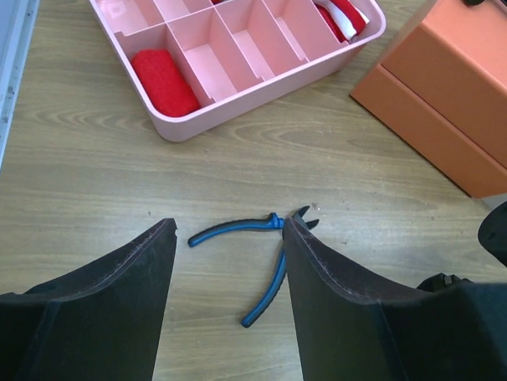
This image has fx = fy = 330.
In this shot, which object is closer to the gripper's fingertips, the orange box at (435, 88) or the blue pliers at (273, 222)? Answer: blue pliers
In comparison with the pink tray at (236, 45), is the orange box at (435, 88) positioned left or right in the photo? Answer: right
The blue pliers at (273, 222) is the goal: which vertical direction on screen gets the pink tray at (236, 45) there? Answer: down
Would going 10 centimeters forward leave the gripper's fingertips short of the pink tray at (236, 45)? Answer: yes
